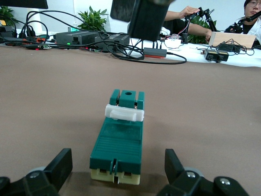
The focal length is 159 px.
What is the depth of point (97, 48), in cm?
63.6
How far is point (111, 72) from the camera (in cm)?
42.4
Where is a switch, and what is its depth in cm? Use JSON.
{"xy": [119, 141], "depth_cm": 14.9}
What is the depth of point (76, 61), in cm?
49.6
